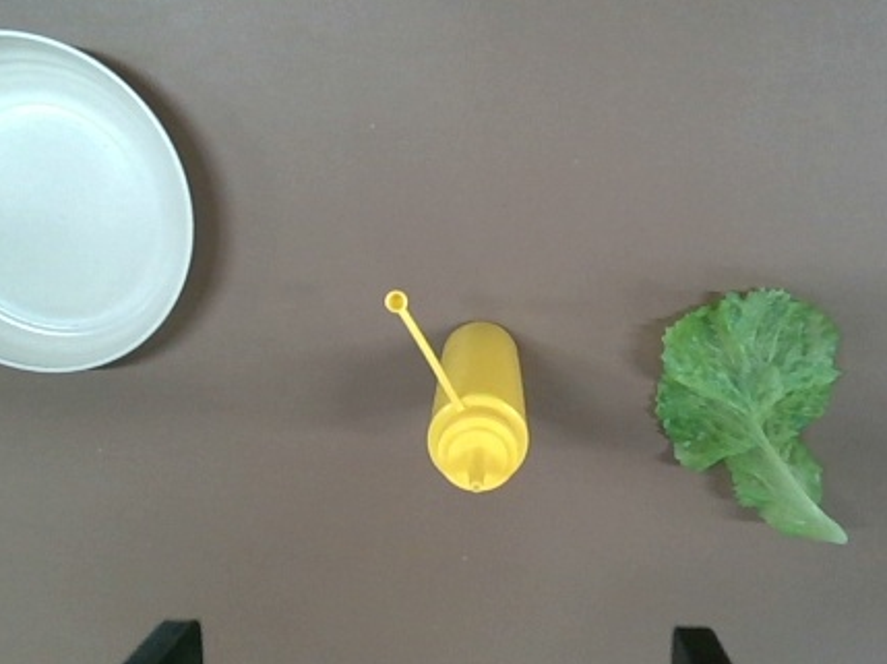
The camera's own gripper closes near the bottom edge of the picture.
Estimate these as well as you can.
Getting the TCP in line with the green lettuce leaf takes 16.9 cm right and 1.1 cm up.
The left-right offset of the yellow squeeze bottle with respect to the end effector is 0.5 cm right.
